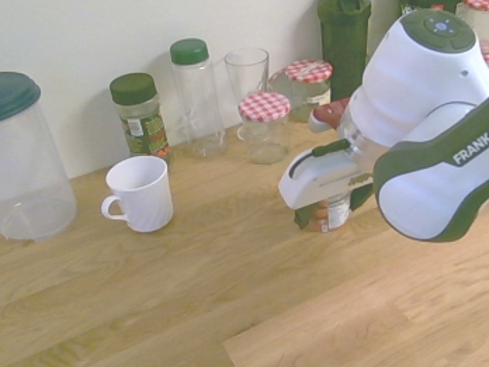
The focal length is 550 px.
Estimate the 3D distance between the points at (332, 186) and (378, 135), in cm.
10.3
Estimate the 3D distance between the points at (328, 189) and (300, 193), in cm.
4.4
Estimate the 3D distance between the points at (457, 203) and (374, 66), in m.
0.17
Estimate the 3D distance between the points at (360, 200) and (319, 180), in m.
0.17
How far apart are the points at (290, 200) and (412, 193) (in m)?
0.21
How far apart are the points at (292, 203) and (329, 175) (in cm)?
5.6
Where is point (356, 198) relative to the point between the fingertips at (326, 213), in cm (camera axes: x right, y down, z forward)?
4.1, -2.0, 0.1
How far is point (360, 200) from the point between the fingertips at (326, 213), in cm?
5.0
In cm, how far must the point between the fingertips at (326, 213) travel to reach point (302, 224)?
5.1
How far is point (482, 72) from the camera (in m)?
0.50
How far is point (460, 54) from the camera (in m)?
0.48
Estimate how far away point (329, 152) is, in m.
0.60
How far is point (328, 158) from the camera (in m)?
0.61
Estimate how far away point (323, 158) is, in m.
0.60
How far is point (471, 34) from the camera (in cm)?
50.0
